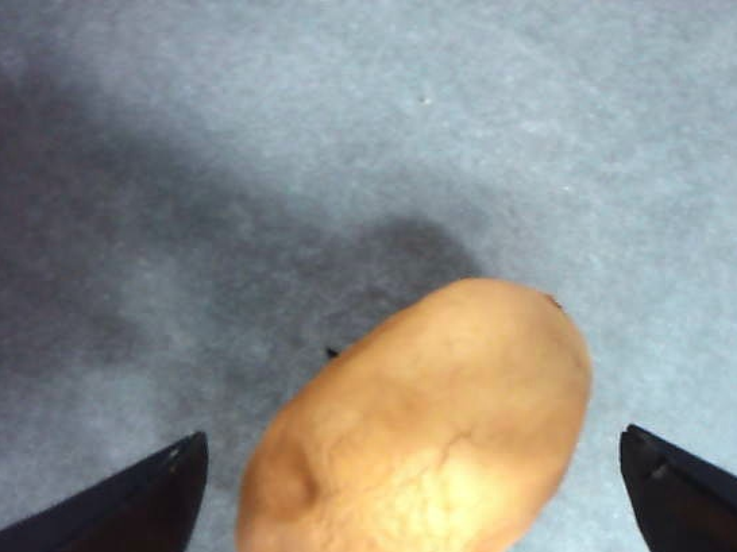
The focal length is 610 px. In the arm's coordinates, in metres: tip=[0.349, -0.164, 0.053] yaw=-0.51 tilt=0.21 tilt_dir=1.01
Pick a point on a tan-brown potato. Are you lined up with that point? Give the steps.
Tan-brown potato: pixel (420, 459)
Going straight down, the gripper lands at: (416, 448)
Error right in the picture ≈ 0.001 m
Error up in the picture ≈ 0.003 m
Picture right, in the arm's axes = (cos(yaw), sin(yaw)) = (cos(-0.51), sin(-0.51)) = (0.873, -0.488)
Picture up, in the arm's axes = (-sin(yaw), cos(yaw)) = (0.488, 0.873)
Move = error right × picture right + error up × picture up = 0.001 × (0.873, -0.488) + 0.003 × (0.488, 0.873) = (0.002, 0.002) m
Goal = tip + move = (0.349, -0.164) + (0.002, 0.002) = (0.351, -0.162) m
Distance to move = √(0.002² + 0.002²) = 0.003 m
Lined up (within 0.02 m)? 0.003 < 0.02, so yes
